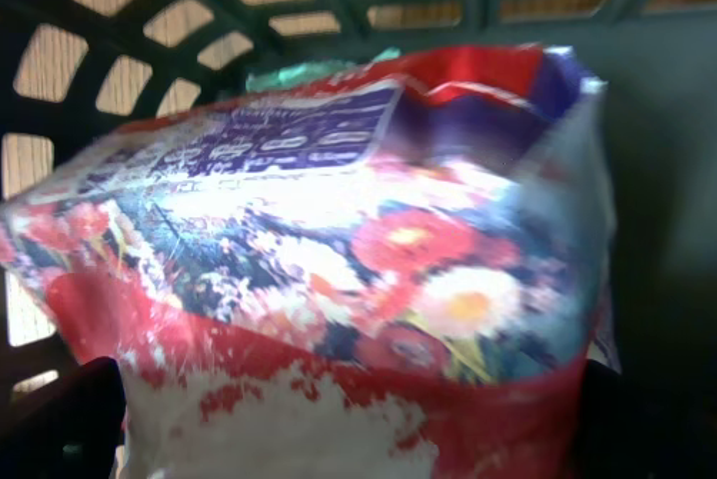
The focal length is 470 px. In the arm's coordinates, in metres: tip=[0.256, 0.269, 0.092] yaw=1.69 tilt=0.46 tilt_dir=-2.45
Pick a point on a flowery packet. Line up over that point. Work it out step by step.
Flowery packet: at (319, 245)
Going straight down, the gripper lands at: (335, 386)
Offset right in the image: about 0.004 m
Offset up in the image: about 0.032 m
Image right, in the arm's axes = (cos(yaw), sin(yaw)) = (cos(1.69), sin(1.69)) = (-0.119, 0.993)
Image up, in the arm's axes = (-sin(yaw), cos(yaw)) = (-0.993, -0.119)
Move = offset right * image right + offset up * image up = 0.004 * (-0.119, 0.993) + 0.032 * (-0.993, -0.119) = (-0.032, 0.000) m
Target = tip + move = (0.256, 0.269) + (-0.032, 0.000) = (0.224, 0.269) m
Distance to move = sqrt((-0.032)^2 + 0.000^2) = 0.032 m
Lined up to begin with (within 0.02 m)? 0.032 >= 0.02, so no
